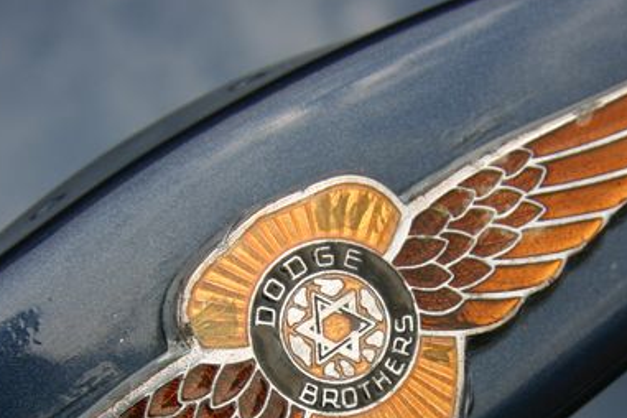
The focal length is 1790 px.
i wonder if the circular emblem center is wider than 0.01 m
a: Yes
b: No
a
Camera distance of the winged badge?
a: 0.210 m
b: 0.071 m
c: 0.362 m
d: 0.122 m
a
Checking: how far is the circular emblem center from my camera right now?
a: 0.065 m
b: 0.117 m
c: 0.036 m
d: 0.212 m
d
